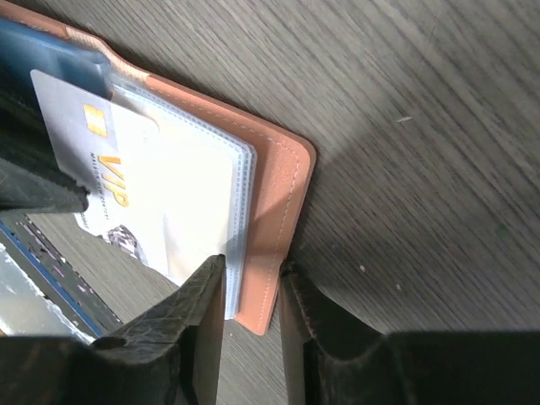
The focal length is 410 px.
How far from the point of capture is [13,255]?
36.0cm

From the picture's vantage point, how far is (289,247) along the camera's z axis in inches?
5.45

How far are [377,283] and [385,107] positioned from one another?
0.057 meters

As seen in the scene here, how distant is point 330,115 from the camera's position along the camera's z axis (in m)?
0.105

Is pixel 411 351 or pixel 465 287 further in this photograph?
pixel 465 287

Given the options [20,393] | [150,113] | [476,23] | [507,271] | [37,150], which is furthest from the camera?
[37,150]

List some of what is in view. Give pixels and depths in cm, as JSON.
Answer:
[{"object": "card holder", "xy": [269, 193], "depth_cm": 12.7}, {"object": "white credit card", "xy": [145, 202], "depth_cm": 15.5}]

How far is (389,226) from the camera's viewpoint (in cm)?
11.3

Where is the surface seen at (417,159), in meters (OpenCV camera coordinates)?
(0.035, -0.010, 0.098)

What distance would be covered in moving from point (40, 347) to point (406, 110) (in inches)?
3.33

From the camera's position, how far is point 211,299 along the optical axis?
0.349ft

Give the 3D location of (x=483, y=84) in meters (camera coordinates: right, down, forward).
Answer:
(0.042, -0.023, 0.082)

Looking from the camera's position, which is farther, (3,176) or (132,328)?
(3,176)

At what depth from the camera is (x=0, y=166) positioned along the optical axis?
143mm

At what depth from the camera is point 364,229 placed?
0.119m

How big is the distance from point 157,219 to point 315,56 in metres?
0.089

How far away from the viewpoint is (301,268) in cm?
13.9

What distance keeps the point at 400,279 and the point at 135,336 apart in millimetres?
78
